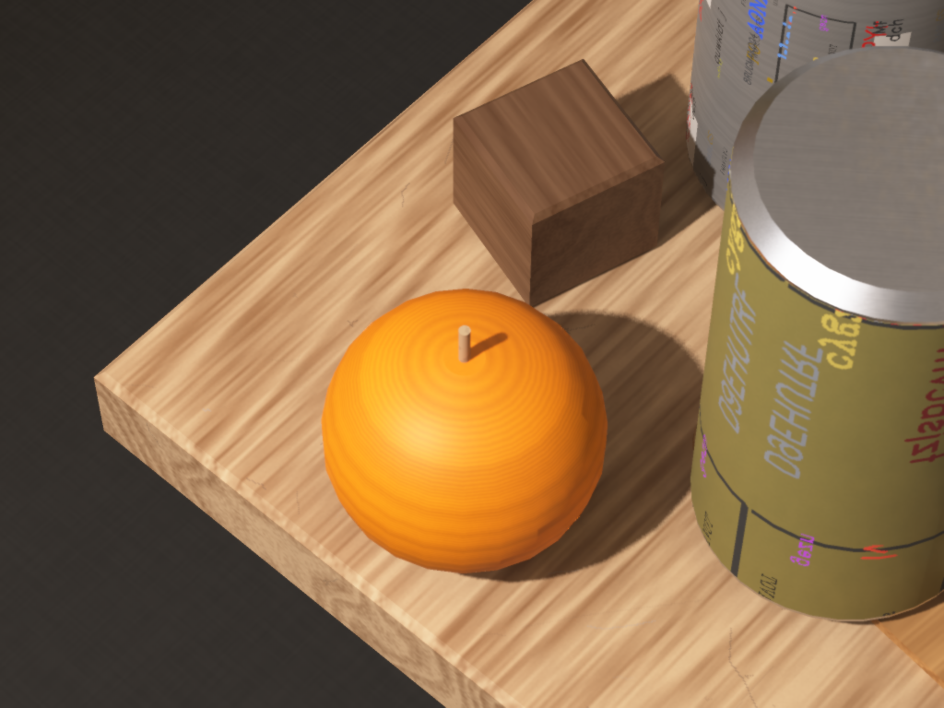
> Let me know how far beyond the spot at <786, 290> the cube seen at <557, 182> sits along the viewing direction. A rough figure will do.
~117 mm
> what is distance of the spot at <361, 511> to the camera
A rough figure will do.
~610 mm
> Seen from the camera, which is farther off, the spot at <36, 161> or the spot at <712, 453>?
The spot at <36, 161>
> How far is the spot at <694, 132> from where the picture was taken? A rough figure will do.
~686 mm
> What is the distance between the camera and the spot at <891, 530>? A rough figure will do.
~592 mm
